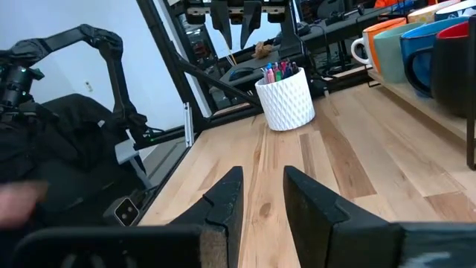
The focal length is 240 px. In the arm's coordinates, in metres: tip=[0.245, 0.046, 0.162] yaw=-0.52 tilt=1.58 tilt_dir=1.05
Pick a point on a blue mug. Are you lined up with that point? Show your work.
Blue mug: at (417, 39)
Going straight down, the gripper lands: below the picture
Gap right in the picture ≈ 0.258 m
Gap up in the picture ≈ 0.294 m
Picture right, in the arm's axes = (cos(yaw), sin(yaw)) = (cos(-0.52), sin(-0.52)) = (0.868, -0.497)
Picture up, in the arm's axes = (-sin(yaw), cos(yaw)) = (0.497, 0.868)
Move = gap right · picture right + gap up · picture up = 0.258 · (0.868, -0.497) + 0.294 · (0.497, 0.868) = (0.370, 0.127) m
Goal = tip + move = (0.245, 0.046) + (0.370, 0.127) = (0.615, 0.173) m
Length of the move = √(0.370² + 0.127²) = 0.391 m
Lined up (within 0.02 m)? 0.391 ≥ 0.02, so no
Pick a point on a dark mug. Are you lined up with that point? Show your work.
Dark mug: at (448, 79)
Going straight down, the gripper lands: below the picture
Gap right in the picture ≈ 0.237 m
Gap up in the picture ≈ 0.210 m
Picture right, in the arm's axes = (cos(yaw), sin(yaw)) = (cos(-0.52), sin(-0.52)) = (0.868, -0.497)
Picture up, in the arm's axes = (-sin(yaw), cos(yaw)) = (0.497, 0.868)
Move = gap right · picture right + gap up · picture up = 0.237 · (0.868, -0.497) + 0.210 · (0.497, 0.868) = (0.310, 0.064) m
Goal = tip + move = (0.245, 0.046) + (0.310, 0.064) = (0.555, 0.110) m
Length of the move = √(0.310² + 0.064²) = 0.317 m
Lined up (within 0.02 m)? 0.317 ≥ 0.02, so no
